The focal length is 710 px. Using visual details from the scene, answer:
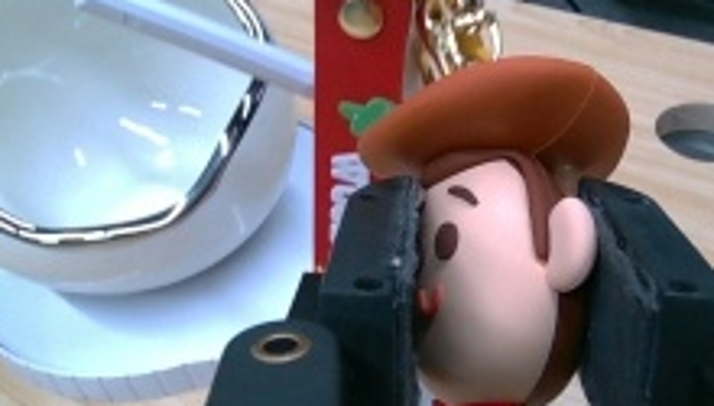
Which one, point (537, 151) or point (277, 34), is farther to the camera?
point (277, 34)

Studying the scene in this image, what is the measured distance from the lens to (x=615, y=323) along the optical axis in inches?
3.26

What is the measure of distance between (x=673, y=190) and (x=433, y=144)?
0.246m

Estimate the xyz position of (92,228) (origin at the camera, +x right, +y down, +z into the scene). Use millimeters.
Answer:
(-83, 8, 234)

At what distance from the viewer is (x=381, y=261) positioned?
0.083 meters

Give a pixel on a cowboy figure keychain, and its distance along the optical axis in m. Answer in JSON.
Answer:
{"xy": [491, 264], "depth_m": 0.092}

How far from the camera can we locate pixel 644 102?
361mm

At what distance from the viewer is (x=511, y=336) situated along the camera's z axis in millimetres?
89

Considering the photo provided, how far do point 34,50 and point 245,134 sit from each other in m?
0.107

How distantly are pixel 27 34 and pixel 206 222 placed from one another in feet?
0.353

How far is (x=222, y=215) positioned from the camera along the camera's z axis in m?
0.251

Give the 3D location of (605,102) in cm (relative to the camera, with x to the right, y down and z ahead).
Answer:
(3.4, -1.4, 9.5)

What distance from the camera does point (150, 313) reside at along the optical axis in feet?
0.920

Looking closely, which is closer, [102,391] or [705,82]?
[102,391]

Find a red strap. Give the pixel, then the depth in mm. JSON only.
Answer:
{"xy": [348, 99], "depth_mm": 128}

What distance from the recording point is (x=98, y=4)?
135 millimetres

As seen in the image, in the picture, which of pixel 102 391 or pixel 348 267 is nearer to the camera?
pixel 348 267

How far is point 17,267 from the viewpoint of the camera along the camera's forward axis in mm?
250

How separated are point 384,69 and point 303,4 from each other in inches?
14.87
